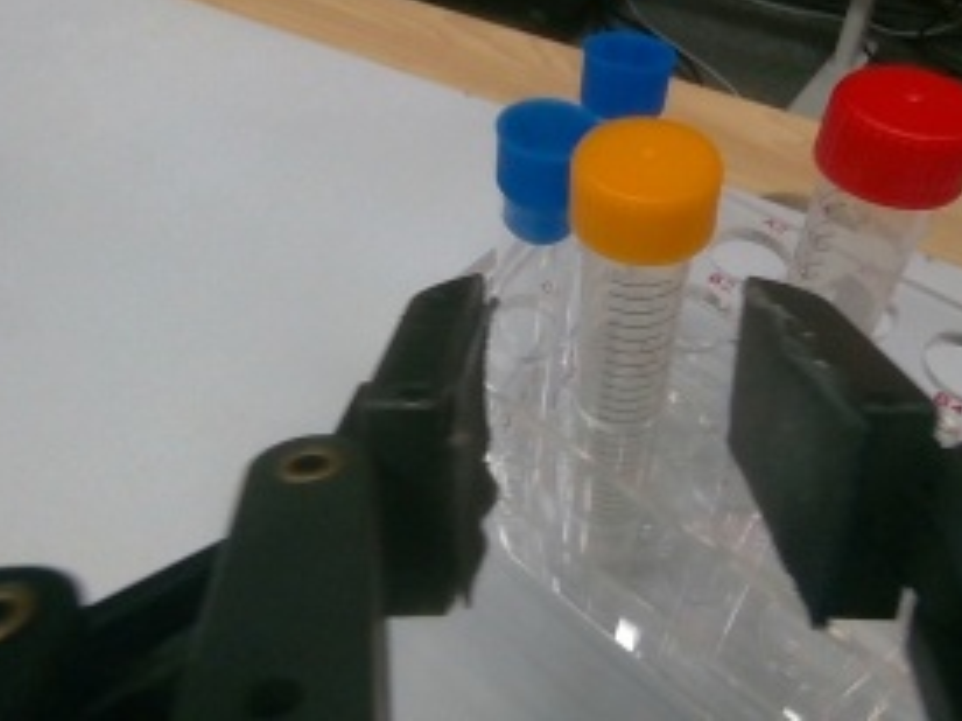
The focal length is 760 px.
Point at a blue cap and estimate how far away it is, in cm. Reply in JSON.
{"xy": [540, 124], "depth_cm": 11.9}
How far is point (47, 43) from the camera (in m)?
0.37
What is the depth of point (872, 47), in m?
1.64
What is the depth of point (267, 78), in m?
0.35
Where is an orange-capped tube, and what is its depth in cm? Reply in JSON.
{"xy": [648, 169], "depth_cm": 10.4}
